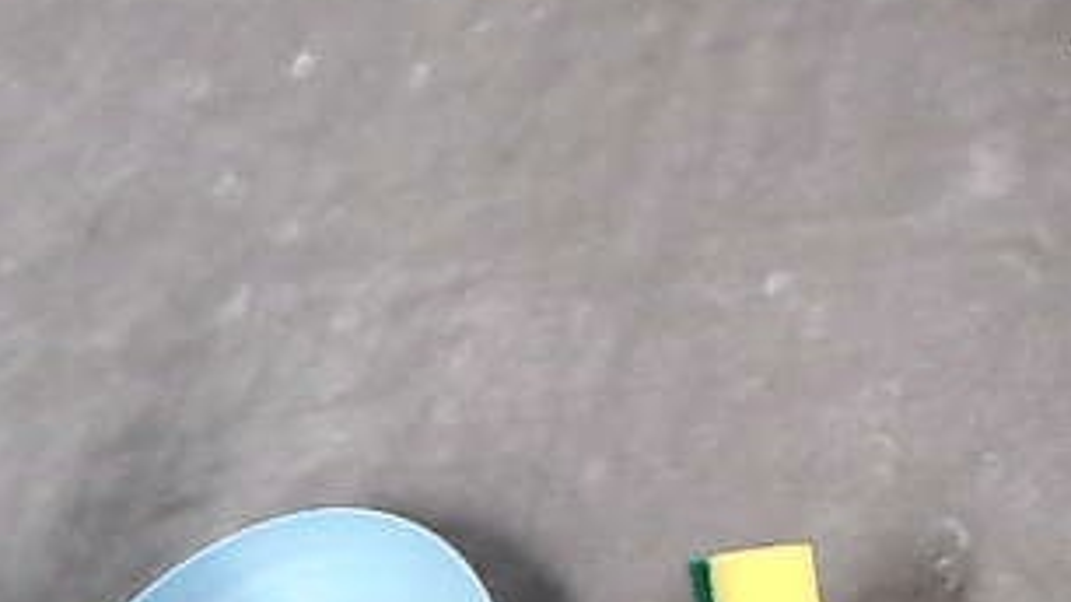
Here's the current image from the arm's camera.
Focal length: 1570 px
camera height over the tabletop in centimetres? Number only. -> 35
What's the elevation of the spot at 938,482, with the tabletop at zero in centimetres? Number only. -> 0
